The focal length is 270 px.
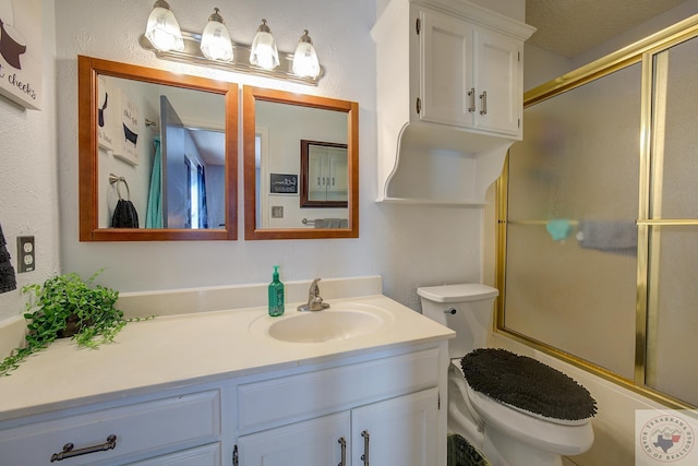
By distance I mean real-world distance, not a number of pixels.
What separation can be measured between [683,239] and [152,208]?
2.12 meters

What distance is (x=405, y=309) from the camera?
1.17 meters

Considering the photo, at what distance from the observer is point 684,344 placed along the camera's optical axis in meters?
1.10

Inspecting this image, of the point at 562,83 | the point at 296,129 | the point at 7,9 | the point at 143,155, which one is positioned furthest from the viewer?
the point at 562,83

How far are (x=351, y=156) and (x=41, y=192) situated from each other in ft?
3.70

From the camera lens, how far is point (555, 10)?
5.17ft

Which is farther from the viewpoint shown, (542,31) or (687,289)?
(542,31)

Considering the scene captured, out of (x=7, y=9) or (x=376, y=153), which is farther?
(x=376, y=153)

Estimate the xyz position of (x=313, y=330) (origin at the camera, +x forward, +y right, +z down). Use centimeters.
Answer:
(114, -15, 41)

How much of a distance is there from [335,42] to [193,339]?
140 centimetres

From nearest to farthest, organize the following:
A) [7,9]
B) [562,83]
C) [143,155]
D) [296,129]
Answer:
[7,9]
[143,155]
[296,129]
[562,83]

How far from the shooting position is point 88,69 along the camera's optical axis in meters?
0.96

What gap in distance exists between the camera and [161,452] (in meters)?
0.65

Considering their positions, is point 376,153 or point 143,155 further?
point 376,153

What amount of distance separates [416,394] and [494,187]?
55.6 inches

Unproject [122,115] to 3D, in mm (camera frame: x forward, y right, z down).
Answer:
(1016, -849, -442)

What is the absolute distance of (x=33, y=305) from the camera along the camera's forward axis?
854mm

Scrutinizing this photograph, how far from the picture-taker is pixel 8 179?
30.0 inches

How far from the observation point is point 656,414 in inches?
44.1

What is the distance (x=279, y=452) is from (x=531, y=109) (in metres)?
2.11

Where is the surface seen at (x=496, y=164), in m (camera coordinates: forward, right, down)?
(1.47, 0.80, -0.37)

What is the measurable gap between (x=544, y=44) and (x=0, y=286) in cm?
289

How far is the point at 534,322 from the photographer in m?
1.63
